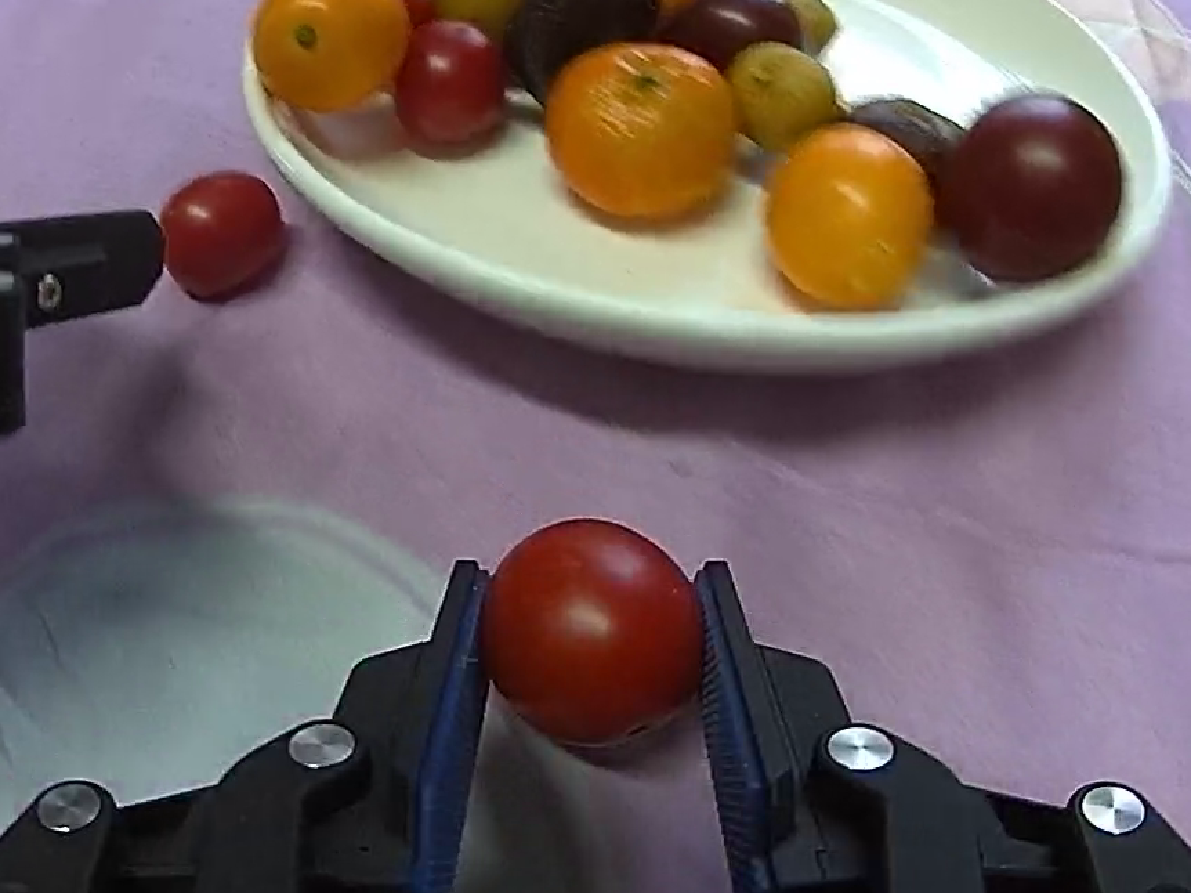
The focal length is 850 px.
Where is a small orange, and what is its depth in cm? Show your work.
Pixel: (639, 119)
Edges: (546, 132), (735, 132)
Size in pixels = 735 - 546 = 189 px
Real size ≈ 4.2 cm
Distance = focal length · real size / size in pixels = 850 · 4.2 / 189 = 18.9 cm
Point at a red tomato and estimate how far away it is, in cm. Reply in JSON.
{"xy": [592, 631], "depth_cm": 10.3}
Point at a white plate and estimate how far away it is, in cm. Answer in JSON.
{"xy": [937, 26], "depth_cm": 26.2}
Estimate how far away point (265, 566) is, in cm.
14.4
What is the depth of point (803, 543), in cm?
14.9
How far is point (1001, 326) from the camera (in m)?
0.137
